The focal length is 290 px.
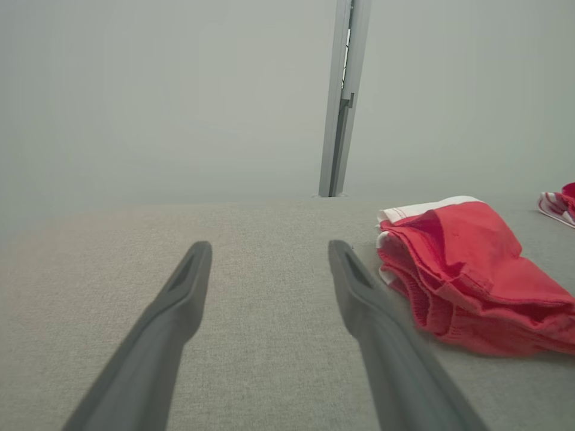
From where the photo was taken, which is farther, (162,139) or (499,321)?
(162,139)

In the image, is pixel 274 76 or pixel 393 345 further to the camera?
pixel 274 76

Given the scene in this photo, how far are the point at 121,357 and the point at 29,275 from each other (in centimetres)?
32.8

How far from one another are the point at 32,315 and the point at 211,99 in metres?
0.568

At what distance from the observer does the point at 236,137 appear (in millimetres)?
724

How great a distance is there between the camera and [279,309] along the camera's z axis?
0.813ft

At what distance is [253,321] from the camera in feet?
0.771

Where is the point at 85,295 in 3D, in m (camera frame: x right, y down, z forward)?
(-0.184, 0.073, 0.257)

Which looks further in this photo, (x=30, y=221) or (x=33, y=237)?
(x=30, y=221)

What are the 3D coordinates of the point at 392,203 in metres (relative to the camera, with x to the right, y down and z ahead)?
(0.167, -0.019, 0.476)

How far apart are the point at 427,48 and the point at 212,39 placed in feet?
1.585

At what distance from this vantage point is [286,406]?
0.590 feet

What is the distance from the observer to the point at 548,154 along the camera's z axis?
2.782 ft

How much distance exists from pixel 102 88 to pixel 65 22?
133 millimetres

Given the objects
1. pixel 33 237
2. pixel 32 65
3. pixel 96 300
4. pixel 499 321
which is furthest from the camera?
pixel 32 65

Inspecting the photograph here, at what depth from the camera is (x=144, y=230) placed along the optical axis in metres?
0.367

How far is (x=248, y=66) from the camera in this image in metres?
0.659

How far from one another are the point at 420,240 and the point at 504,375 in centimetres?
11.1

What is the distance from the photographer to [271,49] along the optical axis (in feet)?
2.135

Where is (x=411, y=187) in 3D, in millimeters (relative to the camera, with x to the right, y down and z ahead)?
(352, -78, 848)

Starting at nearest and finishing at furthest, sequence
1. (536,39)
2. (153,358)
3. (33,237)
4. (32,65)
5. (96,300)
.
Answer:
(153,358) → (96,300) → (33,237) → (32,65) → (536,39)

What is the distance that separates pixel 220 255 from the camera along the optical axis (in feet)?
1.034

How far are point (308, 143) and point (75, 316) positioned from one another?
630 millimetres
